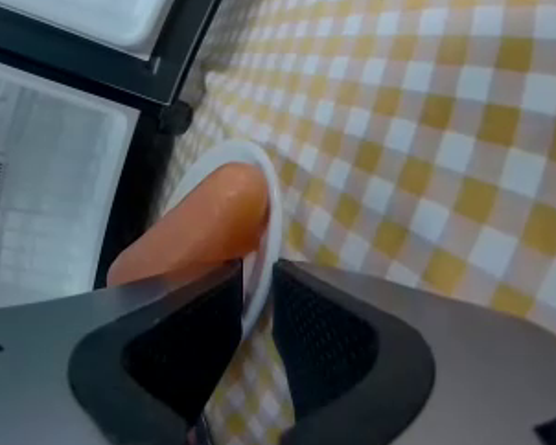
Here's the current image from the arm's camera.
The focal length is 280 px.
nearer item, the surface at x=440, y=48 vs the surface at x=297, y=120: surface at x=440, y=48
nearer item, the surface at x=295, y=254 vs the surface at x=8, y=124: surface at x=295, y=254
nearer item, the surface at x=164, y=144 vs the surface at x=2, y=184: surface at x=164, y=144
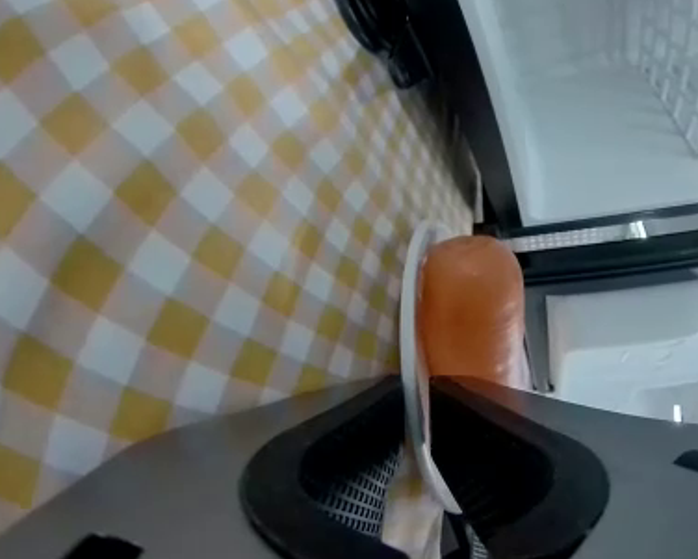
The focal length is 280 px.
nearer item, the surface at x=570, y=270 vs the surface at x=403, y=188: surface at x=403, y=188
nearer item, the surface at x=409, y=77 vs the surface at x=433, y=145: surface at x=409, y=77
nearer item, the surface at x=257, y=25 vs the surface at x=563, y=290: surface at x=257, y=25
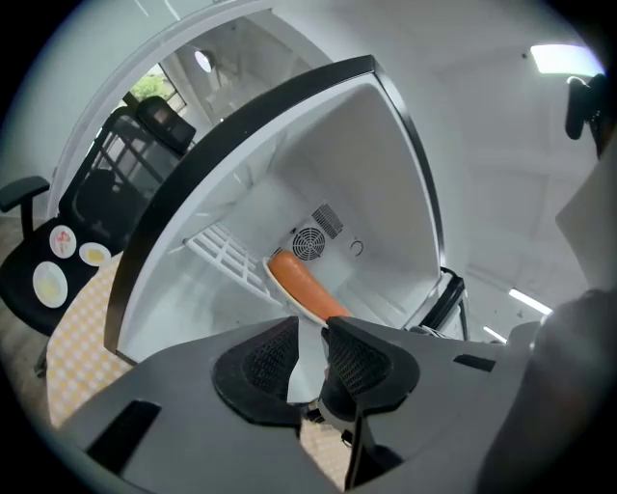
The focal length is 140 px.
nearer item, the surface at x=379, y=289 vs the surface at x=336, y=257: surface at x=379, y=289
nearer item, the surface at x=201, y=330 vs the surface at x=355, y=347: surface at x=355, y=347
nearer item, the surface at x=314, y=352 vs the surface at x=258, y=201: surface at x=258, y=201
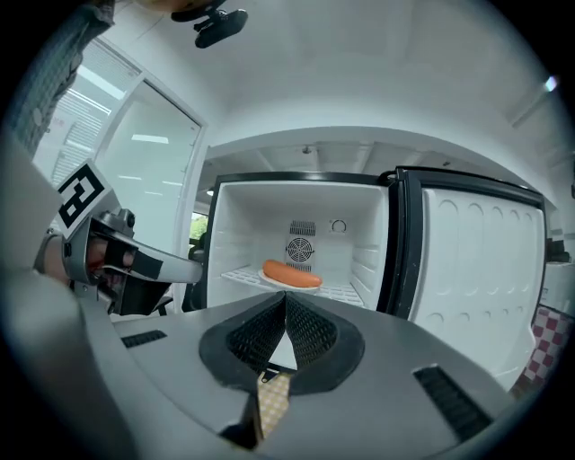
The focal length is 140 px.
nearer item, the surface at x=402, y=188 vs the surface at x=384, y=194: surface at x=402, y=188
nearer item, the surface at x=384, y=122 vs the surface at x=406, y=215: surface at x=406, y=215
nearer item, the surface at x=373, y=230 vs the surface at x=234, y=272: surface at x=373, y=230
